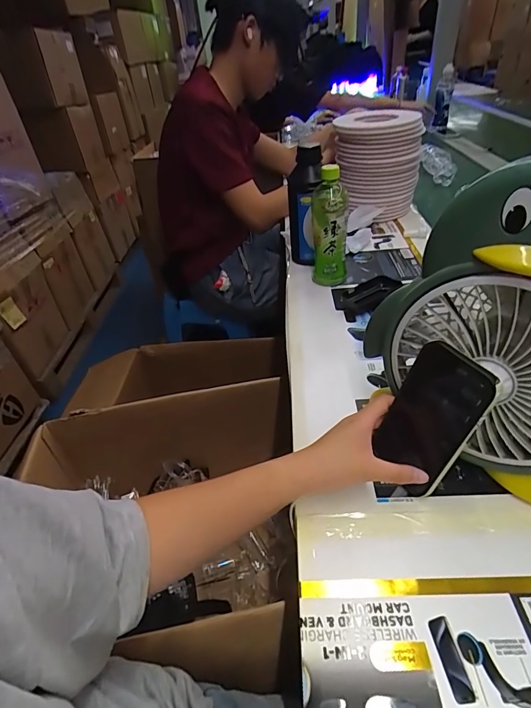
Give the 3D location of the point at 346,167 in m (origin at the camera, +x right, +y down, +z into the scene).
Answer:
(0.190, -0.438, 0.928)

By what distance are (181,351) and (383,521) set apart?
0.98 meters

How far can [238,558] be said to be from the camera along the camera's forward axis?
76.5 cm

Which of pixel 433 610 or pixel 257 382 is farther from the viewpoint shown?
pixel 257 382

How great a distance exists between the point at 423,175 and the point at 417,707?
1357 millimetres

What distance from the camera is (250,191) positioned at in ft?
3.34

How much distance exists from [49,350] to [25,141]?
911 millimetres

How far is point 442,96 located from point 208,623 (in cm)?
183.5

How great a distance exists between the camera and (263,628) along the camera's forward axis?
17.49 inches

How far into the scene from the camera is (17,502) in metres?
0.25

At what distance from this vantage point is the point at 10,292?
4.975 feet

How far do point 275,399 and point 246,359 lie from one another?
0.53 meters

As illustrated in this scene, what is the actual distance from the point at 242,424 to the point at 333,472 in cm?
42.1

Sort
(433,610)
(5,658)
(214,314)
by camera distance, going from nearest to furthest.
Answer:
(5,658)
(433,610)
(214,314)

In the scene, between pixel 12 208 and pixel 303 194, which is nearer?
pixel 303 194

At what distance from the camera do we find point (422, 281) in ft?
1.20

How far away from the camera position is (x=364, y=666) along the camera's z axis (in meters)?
0.30

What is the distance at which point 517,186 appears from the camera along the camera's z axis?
293 millimetres

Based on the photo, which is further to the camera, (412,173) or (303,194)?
(412,173)

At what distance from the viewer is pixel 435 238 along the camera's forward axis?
1.167ft

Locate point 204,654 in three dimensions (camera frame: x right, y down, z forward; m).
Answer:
(-0.068, 0.334, 0.439)

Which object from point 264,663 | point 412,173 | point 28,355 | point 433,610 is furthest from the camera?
point 28,355

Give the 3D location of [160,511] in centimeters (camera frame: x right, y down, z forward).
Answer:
(-10.1, 15.2, 38.2)
